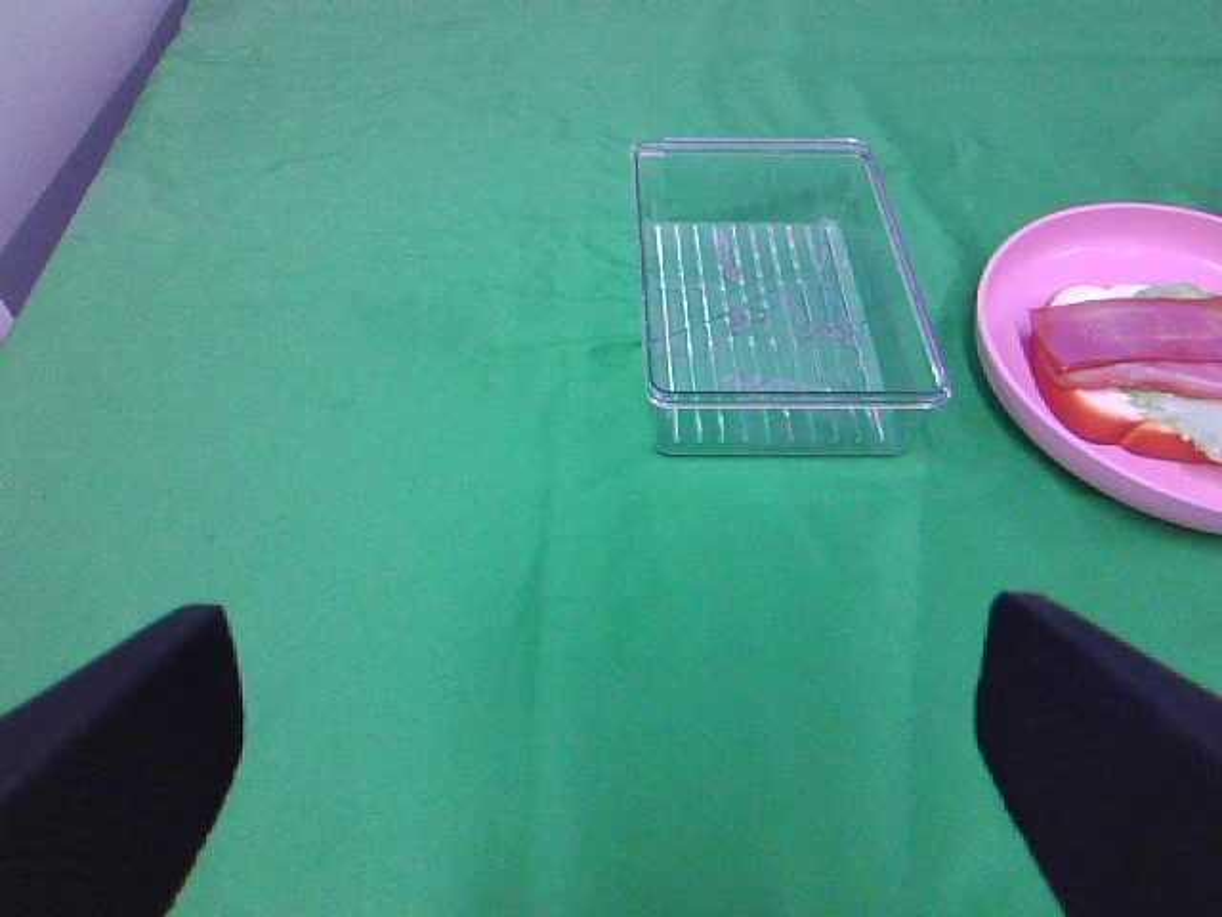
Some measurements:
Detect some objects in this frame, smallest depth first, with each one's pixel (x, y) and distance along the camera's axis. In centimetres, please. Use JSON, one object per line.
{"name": "lettuce leaf", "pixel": [1198, 421], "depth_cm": 43.5}
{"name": "bacon strip", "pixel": [1203, 381], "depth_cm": 44.2}
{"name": "bacon strip", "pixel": [1091, 333], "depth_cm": 46.7}
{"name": "clear plastic container", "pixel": [785, 312], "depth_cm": 51.0}
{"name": "pink plate", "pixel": [1095, 245], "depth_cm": 52.6}

